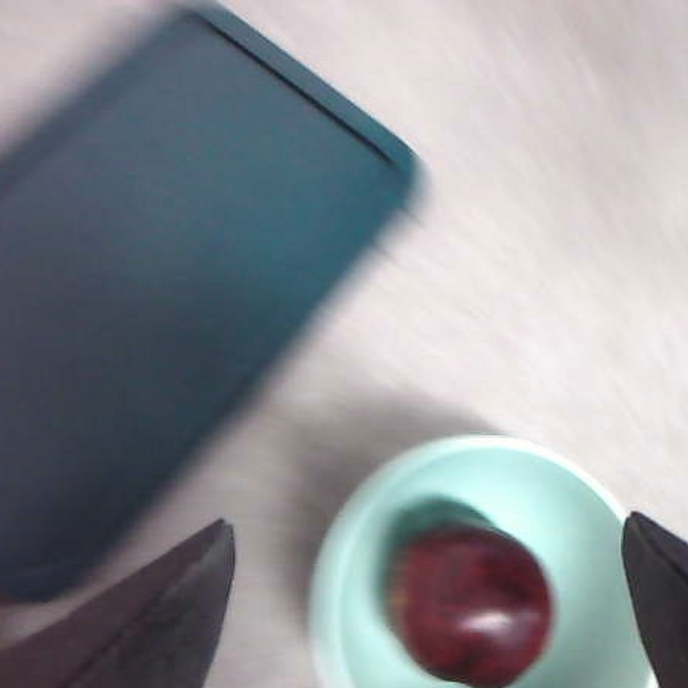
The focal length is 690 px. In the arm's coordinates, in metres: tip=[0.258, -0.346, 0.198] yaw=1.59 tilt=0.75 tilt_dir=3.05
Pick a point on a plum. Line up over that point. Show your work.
Plum: at (469, 606)
Spot straight below the gripper: (400, 594)
Offset right in the picture ≈ 0.023 m
Offset up in the picture ≈ -0.004 m
Picture right, in the arm's axes = (cos(yaw), sin(yaw)) = (cos(1.59), sin(1.59)) = (-0.019, 1.000)
Picture up, in the arm's axes = (-sin(yaw), cos(yaw)) = (-1.000, -0.019)
Move = offset right × picture right + offset up × picture up = 0.023 × (-0.019, 1.000) + (-0.004) × (-1.000, -0.019) = (0.004, 0.023) m
Goal = tip + move = (0.258, -0.346) + (0.004, 0.023) = (0.262, -0.323) m
Length of the move = √(0.004² + 0.023²) = 0.023 m
Lined up to begin with (within 0.02 m)? 0.023 ≥ 0.02, so no
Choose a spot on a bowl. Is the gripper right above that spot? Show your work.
Bowl: at (581, 514)
Spot straight below the gripper: (400, 594)
Offset right in the picture ≈ 0.070 m
Offset up in the picture ≈ 0.031 m
Picture right, in the arm's axes = (cos(yaw), sin(yaw)) = (cos(1.59), sin(1.59)) = (-0.019, 1.000)
Picture up, in the arm's axes = (-sin(yaw), cos(yaw)) = (-1.000, -0.019)
Move = offset right × picture right + offset up × picture up = 0.070 × (-0.019, 1.000) + 0.031 × (-1.000, -0.019) = (-0.032, 0.069) m
Goal = tip + move = (0.258, -0.346) + (-0.032, 0.069) = (0.226, -0.277) m
Length of the move = √((-0.032)² + 0.069²) = 0.076 m
Lined up (within 0.02 m)? 0.076 ≥ 0.02, so no
